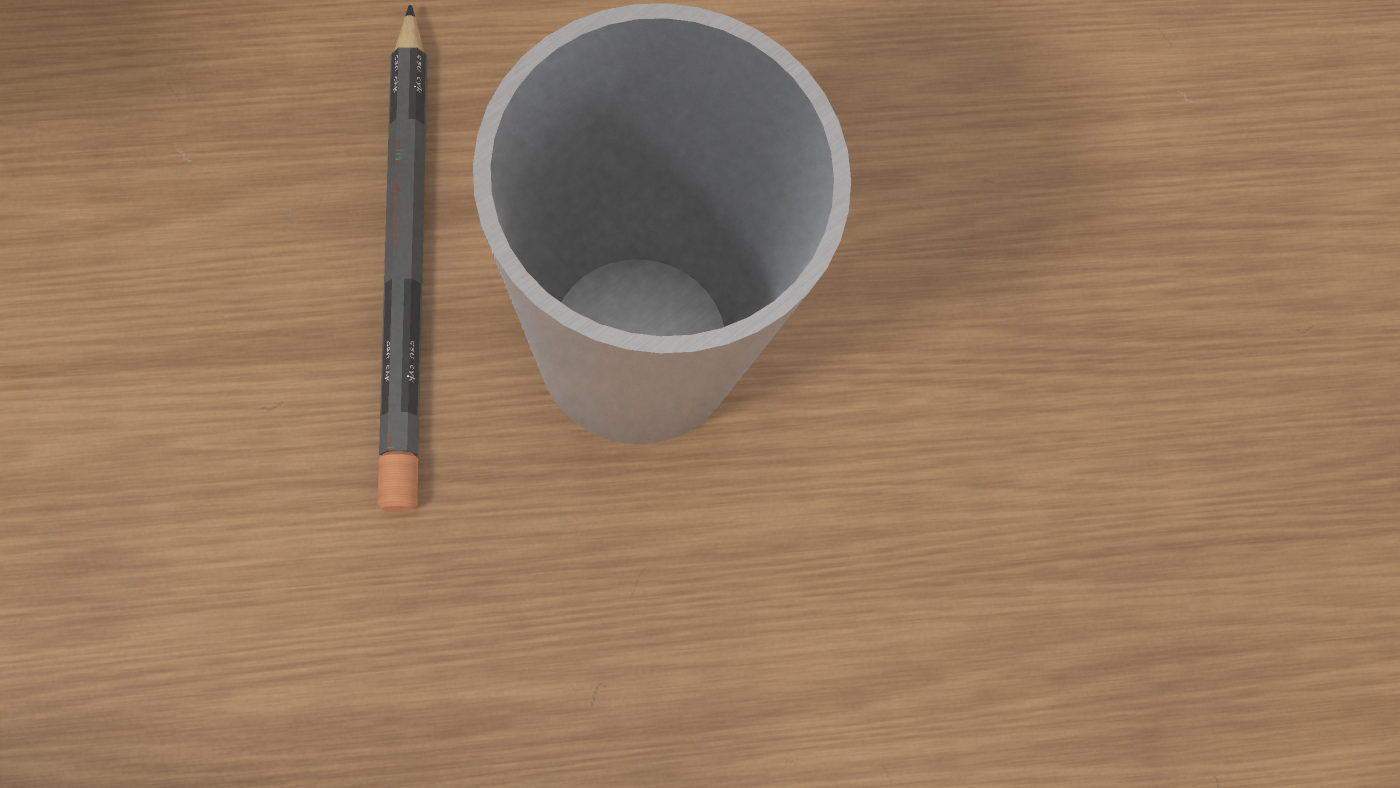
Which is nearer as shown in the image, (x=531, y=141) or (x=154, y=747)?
(x=531, y=141)

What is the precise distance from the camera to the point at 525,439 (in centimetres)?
37.8

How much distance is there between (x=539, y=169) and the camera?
12.83 inches

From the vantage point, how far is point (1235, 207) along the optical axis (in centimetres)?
40.9

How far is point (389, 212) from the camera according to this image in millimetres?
385

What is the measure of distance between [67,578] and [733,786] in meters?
0.15

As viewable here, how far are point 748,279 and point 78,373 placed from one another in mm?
150

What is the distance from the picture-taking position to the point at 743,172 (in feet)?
1.10

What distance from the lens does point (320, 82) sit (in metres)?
0.40

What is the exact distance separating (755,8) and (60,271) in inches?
6.84

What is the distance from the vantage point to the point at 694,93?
32.2 cm

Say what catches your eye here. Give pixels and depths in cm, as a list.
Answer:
- pencil [403,273]: 37.9 cm

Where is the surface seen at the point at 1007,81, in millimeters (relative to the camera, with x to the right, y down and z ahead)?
(75, -76, 413)

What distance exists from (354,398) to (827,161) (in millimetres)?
134

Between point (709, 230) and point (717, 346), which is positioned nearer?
point (717, 346)

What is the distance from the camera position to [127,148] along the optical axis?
1.280 ft

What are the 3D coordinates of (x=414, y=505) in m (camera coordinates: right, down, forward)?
(-0.062, 0.024, 0.367)

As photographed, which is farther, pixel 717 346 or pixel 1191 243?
pixel 1191 243
